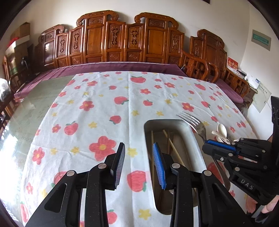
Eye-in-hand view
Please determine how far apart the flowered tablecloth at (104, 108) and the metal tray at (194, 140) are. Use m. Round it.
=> ~0.29 meters
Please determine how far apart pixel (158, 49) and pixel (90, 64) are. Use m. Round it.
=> ~0.77 meters
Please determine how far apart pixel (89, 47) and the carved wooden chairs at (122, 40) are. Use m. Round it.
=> ~0.39 meters
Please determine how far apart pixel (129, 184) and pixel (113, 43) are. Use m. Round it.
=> ~1.26 meters
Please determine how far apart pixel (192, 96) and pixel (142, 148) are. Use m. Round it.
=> ~0.37 meters
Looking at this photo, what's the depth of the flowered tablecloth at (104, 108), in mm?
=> ~347 millimeters
